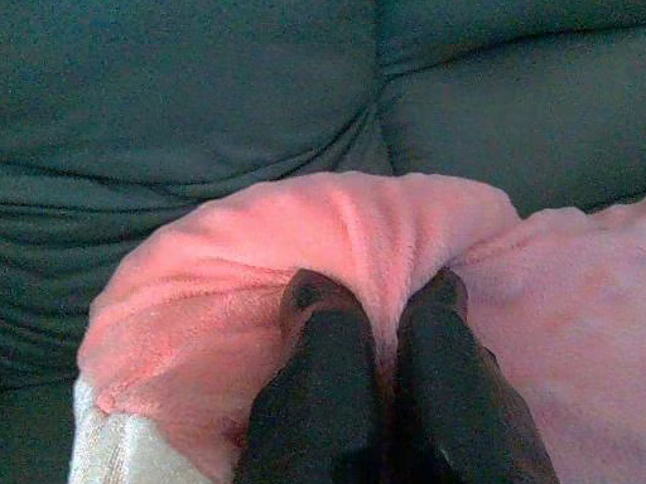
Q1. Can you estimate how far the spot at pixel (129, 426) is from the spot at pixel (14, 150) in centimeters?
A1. About 39.9 centimeters.

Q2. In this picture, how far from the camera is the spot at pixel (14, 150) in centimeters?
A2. About 40.6 centimeters.

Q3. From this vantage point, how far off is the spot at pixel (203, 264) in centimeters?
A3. About 11.5 centimeters.

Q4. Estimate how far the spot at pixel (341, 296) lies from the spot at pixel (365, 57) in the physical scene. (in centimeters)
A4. About 51.3 centimeters.

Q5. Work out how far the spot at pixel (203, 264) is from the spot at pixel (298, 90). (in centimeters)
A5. About 41.4 centimeters.

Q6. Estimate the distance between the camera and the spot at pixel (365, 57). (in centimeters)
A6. About 55.6 centimeters.

